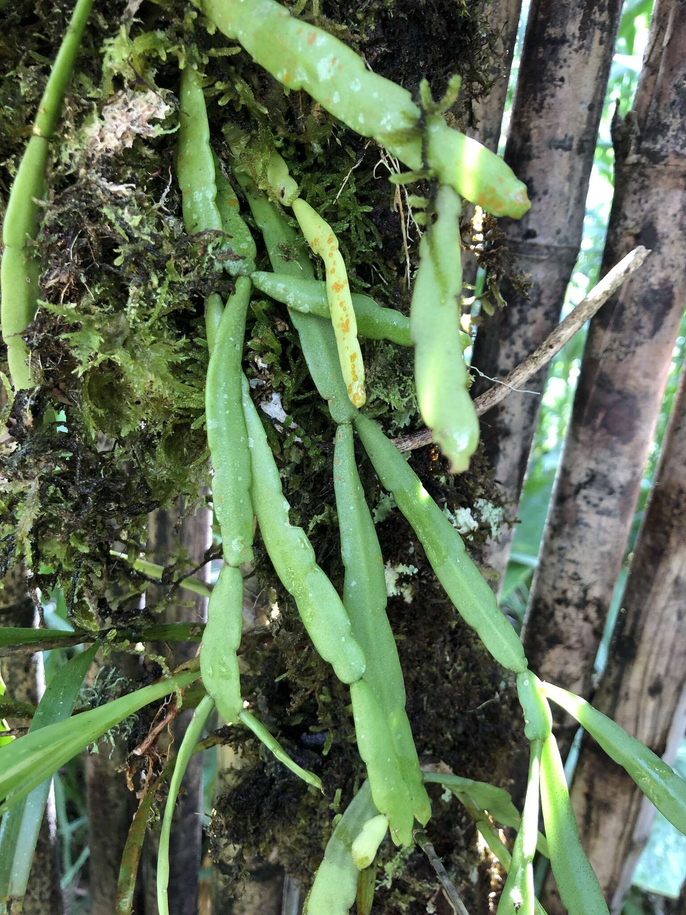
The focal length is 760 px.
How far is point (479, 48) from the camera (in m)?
0.35
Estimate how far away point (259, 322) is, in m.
0.33
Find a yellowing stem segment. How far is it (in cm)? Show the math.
Pixel: (336, 296)
Edge pixels: (299, 198), (363, 403)
Size in pixels = √((363 - 299)² + (403 - 198)²) = 215 px
Physical size ≈ 8.5 cm
Depth = focal length · physical size / size in pixels = 760 · 8.5 / 215 = 30.0 cm
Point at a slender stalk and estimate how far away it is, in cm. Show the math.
Pixel: (547, 344)
Edge pixels: (399, 450), (650, 253)
Size in pixels = √((650 - 399)² + (450 - 253)²) = 319 px
Physical size ≈ 15.0 cm
Depth = focal length · physical size / size in pixels = 760 · 15.0 / 319 = 35.7 cm
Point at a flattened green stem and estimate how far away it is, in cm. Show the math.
Pixel: (372, 614)
Edge pixels: (336, 430), (422, 823)
Size in pixels = √((422 - 336)² + (823 - 430)²) = 402 px
Physical size ≈ 16.8 cm
Depth = focal length · physical size / size in pixels = 760 · 16.8 / 402 = 31.8 cm
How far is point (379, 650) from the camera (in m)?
0.32
